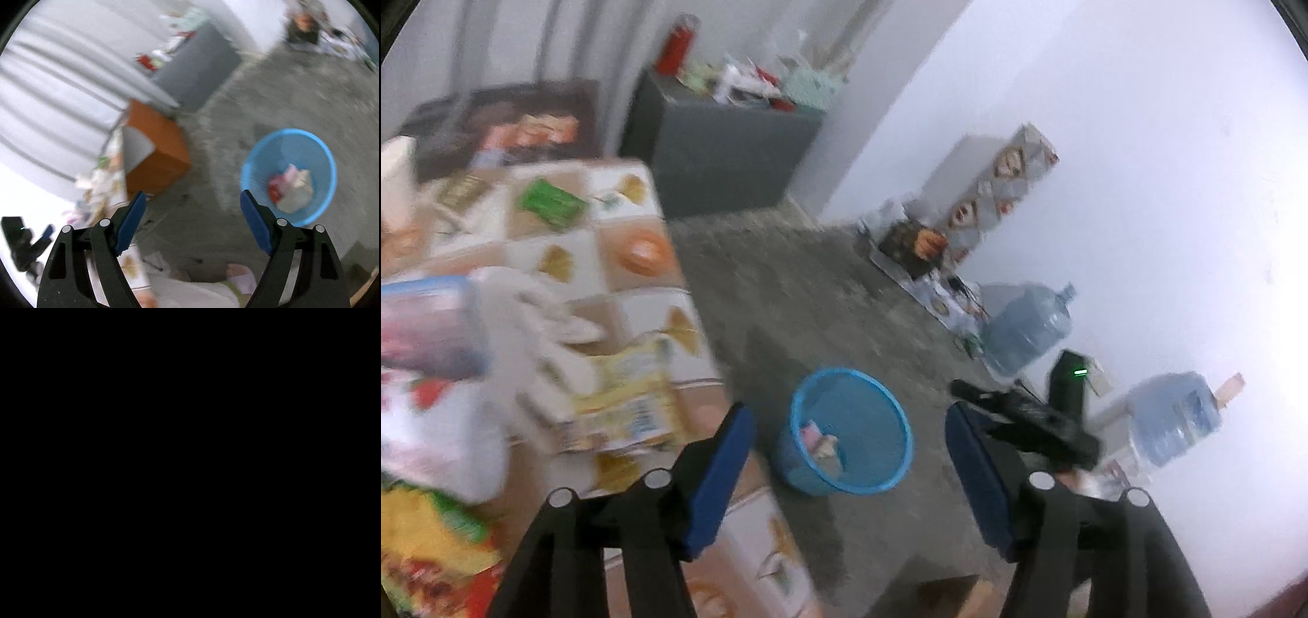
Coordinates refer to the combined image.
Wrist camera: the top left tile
> Work out how far point (107, 266) is from the collected trash at (291, 189). (in mm) A rough figure will do.
519
> Please verify whether the lens is less than 690 millimetres from the collected trash at (291, 189). (yes/no)
Yes
> i need the depth for point (107, 266)
(in mm) A rough figure will do.
39
> How far away does point (255, 254) sit from the point where this was shot? (in mm) A rough figure will do.
426
